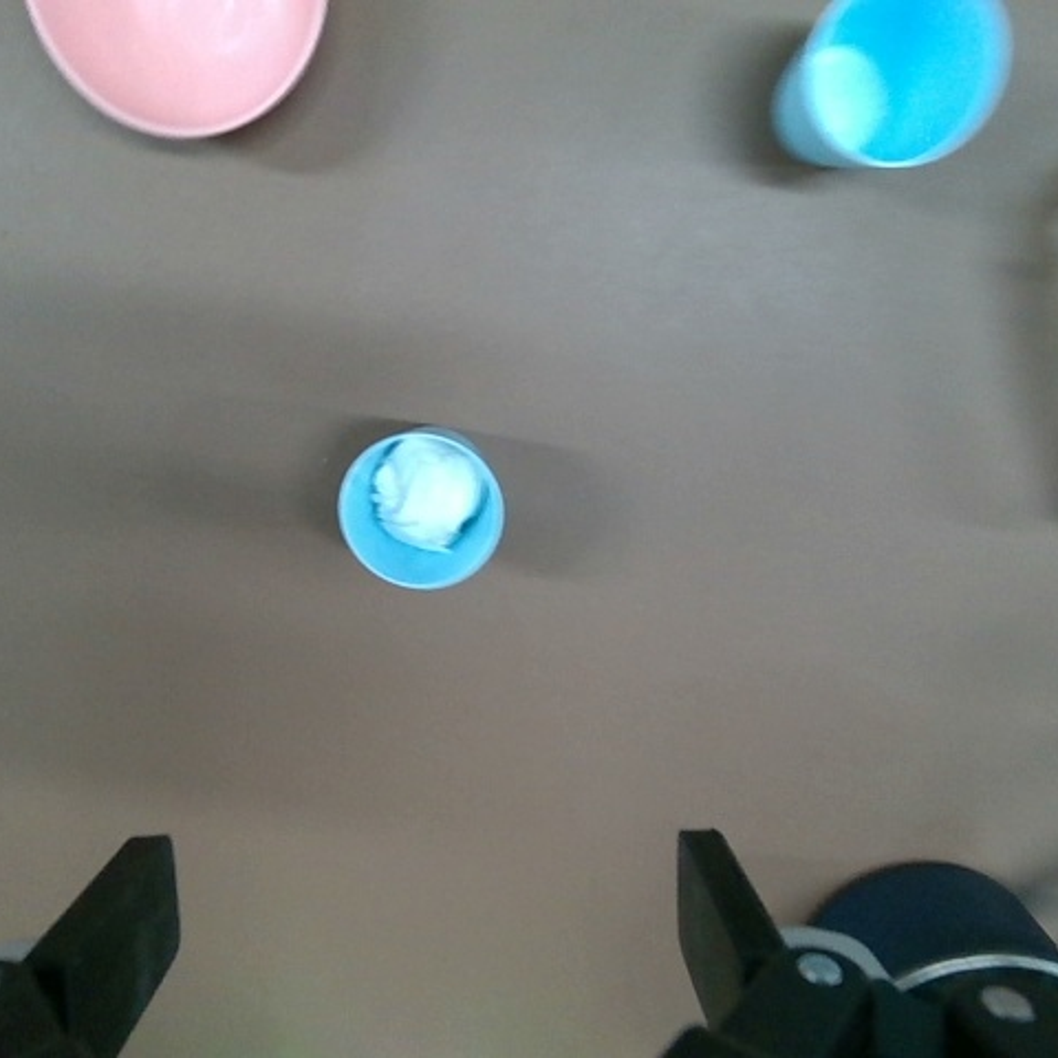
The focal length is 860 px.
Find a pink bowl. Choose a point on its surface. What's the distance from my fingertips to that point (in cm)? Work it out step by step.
Where the fingertips would meet: at (429, 843), depth ≈ 16.4 cm
Pink bowl: at (179, 56), depth ≈ 41.6 cm
Forward = object depth - fingertip depth = 41.6 - 16.4 = 25.2 cm
Right of the fingertips ≈ -14.0 cm
Down from the fingertips ≈ -29.4 cm
Straight-line distance = √(forward² + right² + down²) = √(25.2² + (-14.0)² + (-29.4)²) = 41.2 cm
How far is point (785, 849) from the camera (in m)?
0.545
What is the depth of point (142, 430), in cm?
48.1
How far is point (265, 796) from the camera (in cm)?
54.6
